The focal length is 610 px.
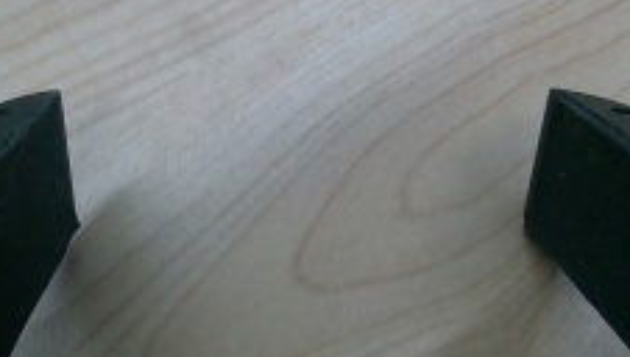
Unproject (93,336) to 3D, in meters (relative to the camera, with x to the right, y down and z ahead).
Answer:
(-0.037, 0.026, 0.099)

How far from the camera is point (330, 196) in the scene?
109 mm

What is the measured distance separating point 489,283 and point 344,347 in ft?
0.09

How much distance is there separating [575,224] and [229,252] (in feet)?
0.18

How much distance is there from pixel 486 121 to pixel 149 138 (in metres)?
0.06

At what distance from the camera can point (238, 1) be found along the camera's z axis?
122 millimetres

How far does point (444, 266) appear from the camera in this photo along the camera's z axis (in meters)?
0.11

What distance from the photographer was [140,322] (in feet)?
0.33

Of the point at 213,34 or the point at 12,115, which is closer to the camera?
the point at 12,115

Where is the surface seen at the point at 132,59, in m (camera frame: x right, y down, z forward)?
(-0.036, -0.023, 0.116)

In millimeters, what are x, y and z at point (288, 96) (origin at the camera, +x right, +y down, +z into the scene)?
(-5, -16, 115)

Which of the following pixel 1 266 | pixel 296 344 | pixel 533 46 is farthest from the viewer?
pixel 533 46

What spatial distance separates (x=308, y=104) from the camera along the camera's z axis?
11.5 cm

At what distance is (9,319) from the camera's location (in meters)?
0.08

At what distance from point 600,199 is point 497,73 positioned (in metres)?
0.04

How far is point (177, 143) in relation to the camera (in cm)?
11.1

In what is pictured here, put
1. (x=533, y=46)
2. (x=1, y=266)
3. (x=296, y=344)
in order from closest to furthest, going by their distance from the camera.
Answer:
(x=1, y=266), (x=296, y=344), (x=533, y=46)

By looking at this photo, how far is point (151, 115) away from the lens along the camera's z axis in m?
0.11

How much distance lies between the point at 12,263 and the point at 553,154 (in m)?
0.08

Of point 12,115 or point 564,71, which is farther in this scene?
point 564,71

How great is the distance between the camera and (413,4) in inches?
4.86

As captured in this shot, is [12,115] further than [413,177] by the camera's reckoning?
No
